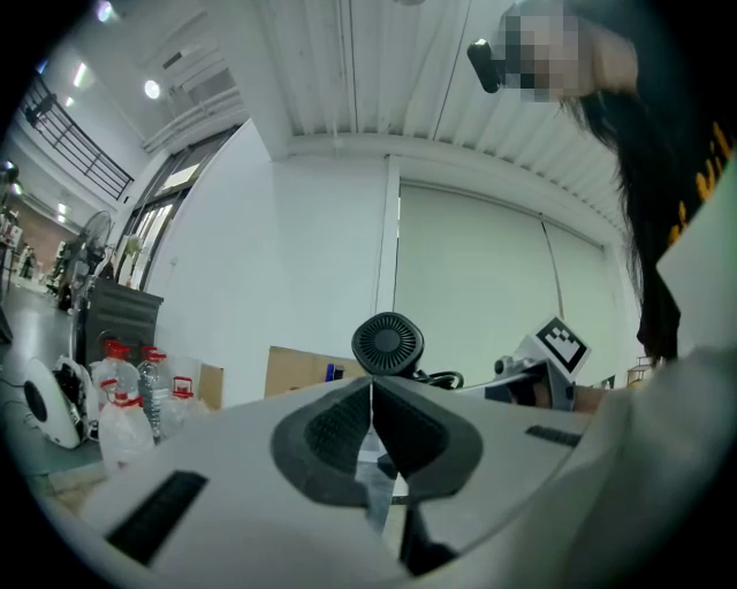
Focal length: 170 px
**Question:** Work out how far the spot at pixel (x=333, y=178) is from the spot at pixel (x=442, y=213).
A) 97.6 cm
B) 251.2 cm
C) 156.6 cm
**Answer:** A)

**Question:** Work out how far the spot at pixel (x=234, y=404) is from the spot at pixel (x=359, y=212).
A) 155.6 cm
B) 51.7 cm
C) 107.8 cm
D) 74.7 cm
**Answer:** A)

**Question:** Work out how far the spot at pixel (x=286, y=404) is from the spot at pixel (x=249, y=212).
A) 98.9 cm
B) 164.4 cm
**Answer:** B)

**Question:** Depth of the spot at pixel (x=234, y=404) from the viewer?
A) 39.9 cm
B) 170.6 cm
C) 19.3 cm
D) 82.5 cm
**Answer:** D)

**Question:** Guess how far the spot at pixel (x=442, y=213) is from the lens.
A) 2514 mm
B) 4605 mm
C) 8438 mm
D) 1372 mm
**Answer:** D)

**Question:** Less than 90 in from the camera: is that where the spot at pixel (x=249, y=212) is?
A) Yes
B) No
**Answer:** A)

